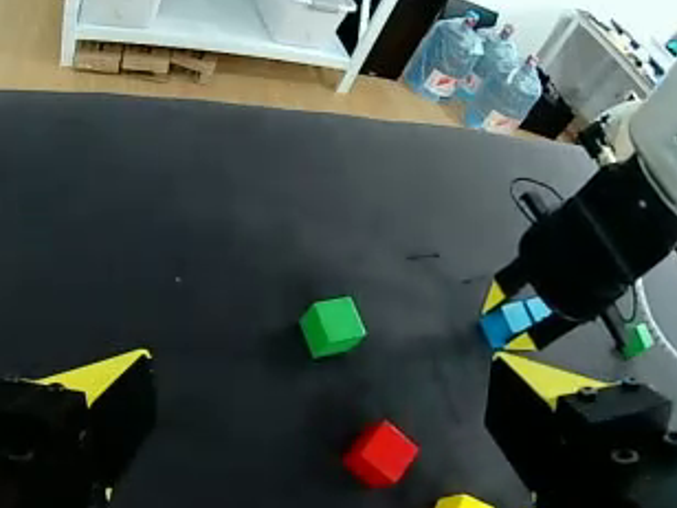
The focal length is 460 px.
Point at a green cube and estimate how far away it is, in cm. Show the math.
Location: (330, 324)
Edges: (303, 336), (360, 317)
Span in the image = √((360 − 303)² + (336 − 317)²) = 60 px
Real span ≈ 4.0 cm
Depth = focal length × real span / span in the image = 460 × 4.0 / 60 = 30.7 cm
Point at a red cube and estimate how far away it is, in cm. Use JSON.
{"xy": [379, 456], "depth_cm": 24.2}
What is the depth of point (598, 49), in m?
2.62
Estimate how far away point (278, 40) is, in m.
1.68
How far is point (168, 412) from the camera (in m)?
0.24
